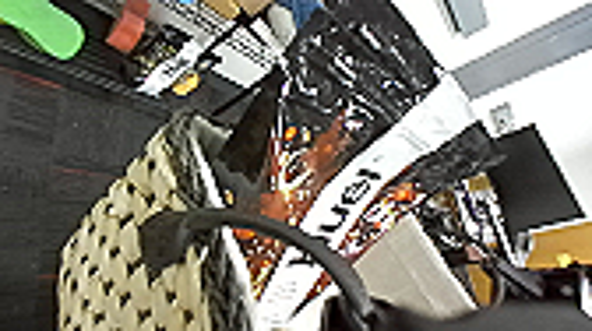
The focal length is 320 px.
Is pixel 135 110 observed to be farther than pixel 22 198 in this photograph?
Yes

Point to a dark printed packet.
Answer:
(354, 149)

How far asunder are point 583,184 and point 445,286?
4117 millimetres

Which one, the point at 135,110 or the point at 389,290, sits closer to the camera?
the point at 389,290

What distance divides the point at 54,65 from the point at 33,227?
0.457 m

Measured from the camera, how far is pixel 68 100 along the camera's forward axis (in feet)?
3.506

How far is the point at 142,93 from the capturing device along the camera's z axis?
3.594ft

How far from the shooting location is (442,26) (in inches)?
62.40

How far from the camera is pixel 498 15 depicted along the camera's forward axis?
1.569 m

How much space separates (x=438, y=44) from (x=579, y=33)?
2.696 feet

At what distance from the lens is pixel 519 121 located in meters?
2.760

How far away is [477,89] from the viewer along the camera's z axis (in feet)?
7.123

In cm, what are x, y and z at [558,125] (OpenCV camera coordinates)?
(247.7, -45.9, 291.2)

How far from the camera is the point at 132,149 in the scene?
1197mm

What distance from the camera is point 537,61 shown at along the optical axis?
195.5 centimetres

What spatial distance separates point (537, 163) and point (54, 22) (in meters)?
2.361

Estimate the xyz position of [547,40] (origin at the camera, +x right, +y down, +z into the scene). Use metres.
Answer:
(1.451, -0.760, 1.776)

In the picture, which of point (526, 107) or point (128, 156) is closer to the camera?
point (128, 156)
